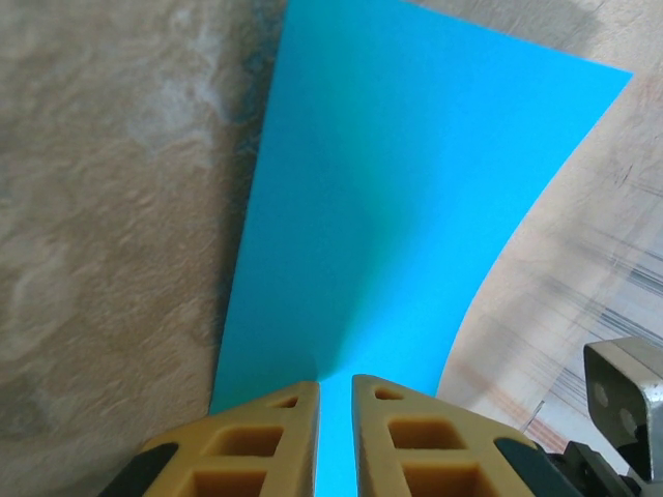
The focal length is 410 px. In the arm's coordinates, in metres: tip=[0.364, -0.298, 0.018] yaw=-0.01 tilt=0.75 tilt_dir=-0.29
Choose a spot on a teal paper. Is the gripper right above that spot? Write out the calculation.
Teal paper: at (420, 126)
Going straight down, the gripper lands at: (325, 388)
Gap right in the image ≈ 0.021 m
Gap up in the image ≈ 0.058 m
Image right, in the arm's axes = (cos(yaw), sin(yaw)) = (cos(-0.01), sin(-0.01)) = (1.000, -0.010)
Image up, in the arm's axes = (-sin(yaw), cos(yaw)) = (0.010, 1.000)
Move = gap right × image right + gap up × image up = 0.021 × (1.000, -0.010) + 0.058 × (0.010, 1.000) = (0.022, 0.058) m
New position = tip + move = (0.364, -0.298) + (0.022, 0.058) = (0.386, -0.240) m
Distance to move = √(0.022² + 0.058²) = 0.062 m
Lined up (within 0.02 m)? 0.062 ≥ 0.02, so no
